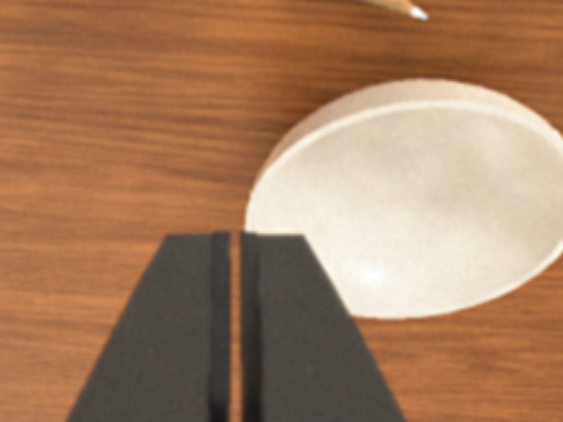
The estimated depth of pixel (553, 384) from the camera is forty-seven centimetres.
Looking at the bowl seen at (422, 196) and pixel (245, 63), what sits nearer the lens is pixel (245, 63).
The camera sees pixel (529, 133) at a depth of thirty centimetres.
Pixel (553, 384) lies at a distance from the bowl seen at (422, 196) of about eighteen centimetres.
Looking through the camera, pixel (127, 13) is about twenty-seven centimetres away.
